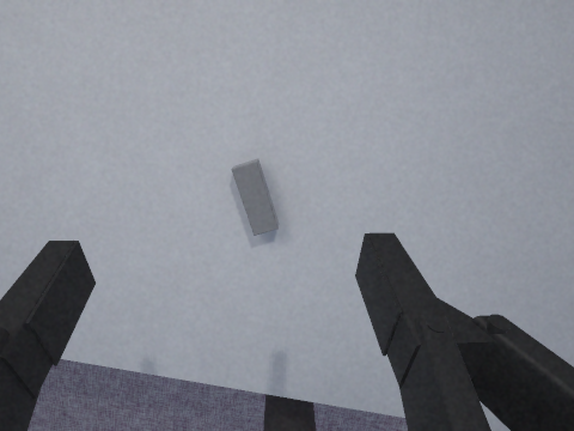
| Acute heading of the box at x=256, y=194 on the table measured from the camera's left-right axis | 74 deg |
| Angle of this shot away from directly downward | 17 deg |
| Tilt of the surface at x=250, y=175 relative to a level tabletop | 0 deg |
